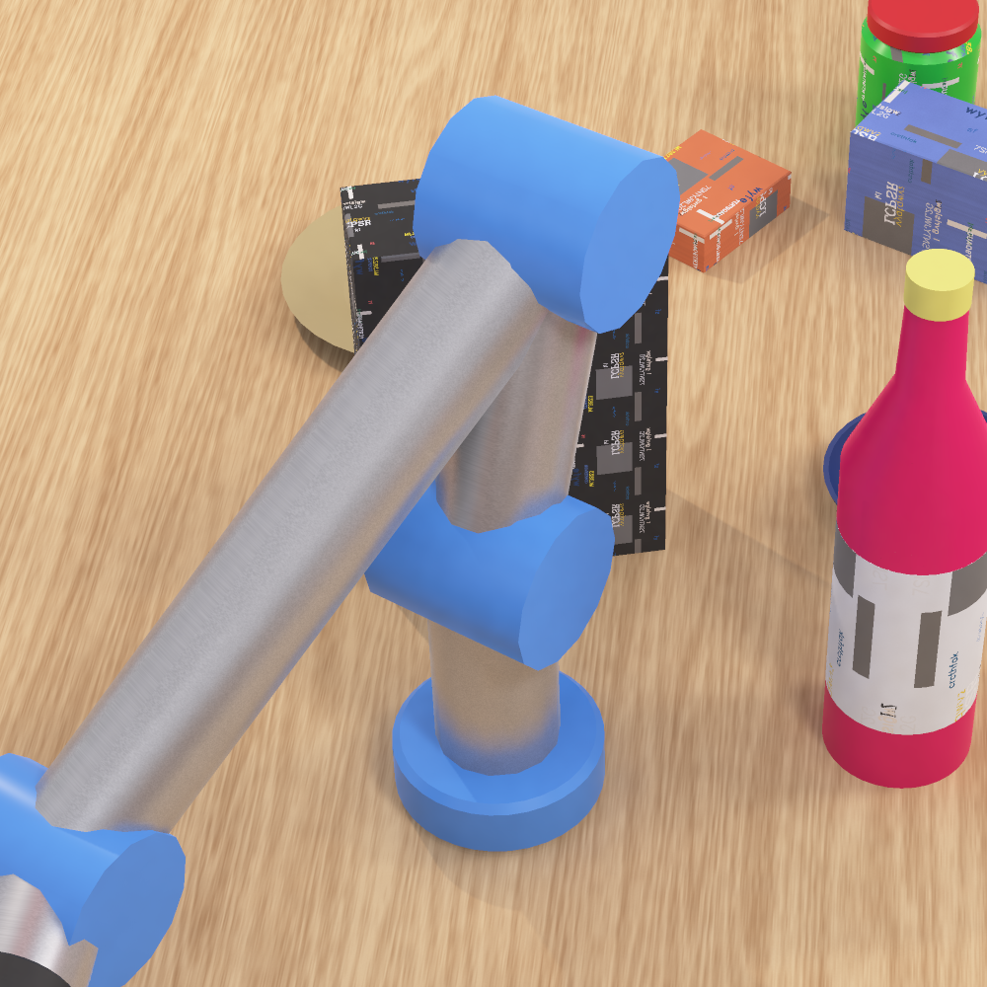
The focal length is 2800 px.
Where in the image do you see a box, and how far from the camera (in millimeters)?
(722, 197), 1724 millimeters

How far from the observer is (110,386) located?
1.66 m

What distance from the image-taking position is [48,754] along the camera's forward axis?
1.44 meters

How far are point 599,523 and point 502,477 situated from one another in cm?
6.2

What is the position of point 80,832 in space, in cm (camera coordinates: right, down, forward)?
(-18.3, 15.0, 123.8)

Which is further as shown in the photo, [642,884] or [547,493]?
[642,884]

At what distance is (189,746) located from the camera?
1237 mm

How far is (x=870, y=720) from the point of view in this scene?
1381 mm

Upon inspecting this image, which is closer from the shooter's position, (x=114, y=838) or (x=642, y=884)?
(x=114, y=838)

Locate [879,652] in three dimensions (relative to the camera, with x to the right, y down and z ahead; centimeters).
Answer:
(18.6, 7.7, 134.7)

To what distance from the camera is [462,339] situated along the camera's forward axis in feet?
3.98

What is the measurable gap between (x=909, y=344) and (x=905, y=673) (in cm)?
18.5

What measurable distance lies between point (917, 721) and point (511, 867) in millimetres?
212

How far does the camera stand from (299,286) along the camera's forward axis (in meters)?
1.70

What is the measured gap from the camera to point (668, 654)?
1.48 meters

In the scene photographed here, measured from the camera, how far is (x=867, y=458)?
1289mm

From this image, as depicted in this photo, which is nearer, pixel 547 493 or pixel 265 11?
pixel 547 493

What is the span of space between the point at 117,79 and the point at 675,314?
1.477ft
